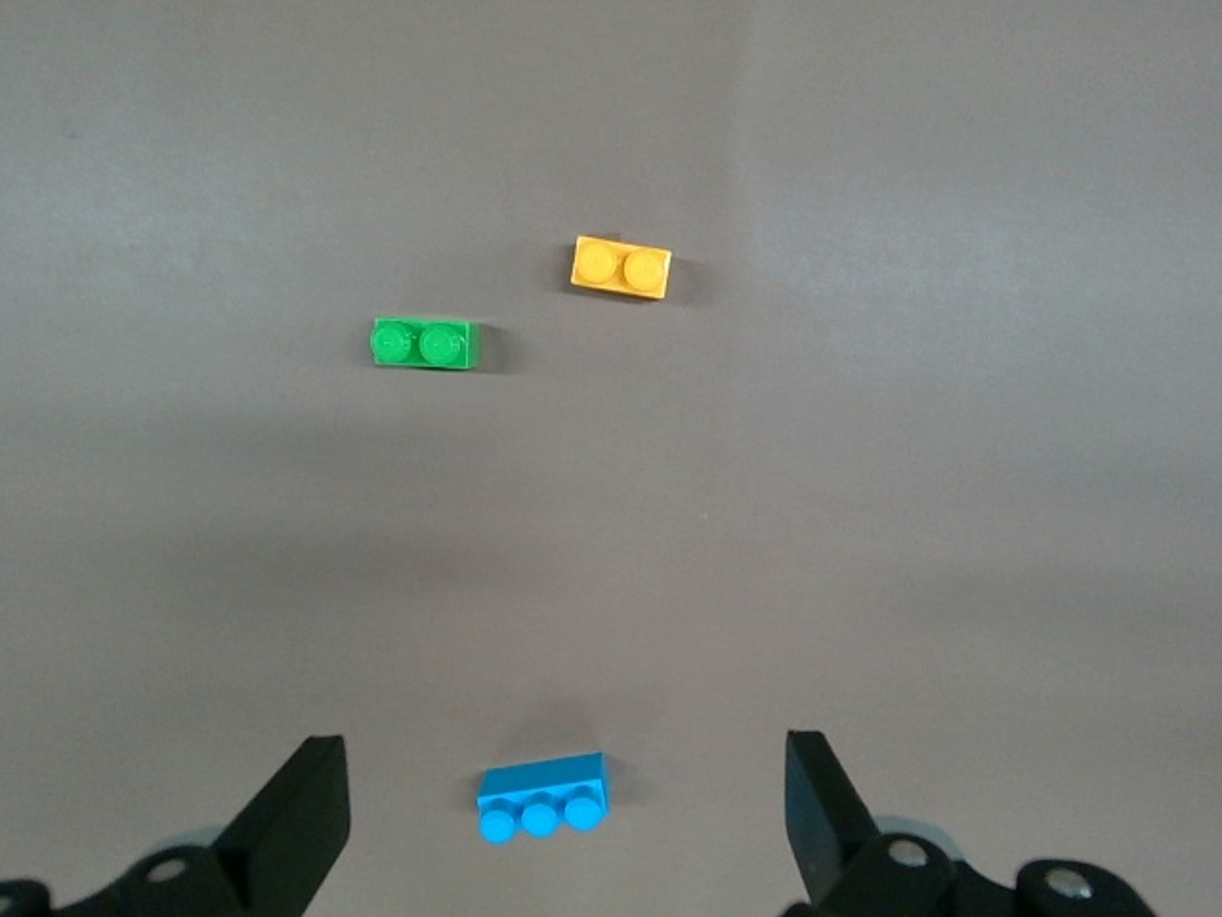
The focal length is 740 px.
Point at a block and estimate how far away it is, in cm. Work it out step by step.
Pixel: (537, 797)
Edges: (477, 809), (607, 789)
Size in pixels = √((607 - 477)² + (809 - 789)²) = 132 px
True size ≈ 9.9 cm
Distance = focal length · true size / size in pixels = 740 · 9.9 / 132 = 55.5 cm
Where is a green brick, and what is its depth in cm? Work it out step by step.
Pixel: (401, 342)
Edges: (370, 340), (477, 346)
Size in pixels = √((477 - 370)² + (346 - 340)²) = 107 px
True size ≈ 6.9 cm
Distance = focal length · true size / size in pixels = 740 · 6.9 / 107 = 47.7 cm
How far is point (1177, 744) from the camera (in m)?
0.579
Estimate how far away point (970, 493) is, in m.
0.545
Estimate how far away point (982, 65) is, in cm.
49.3
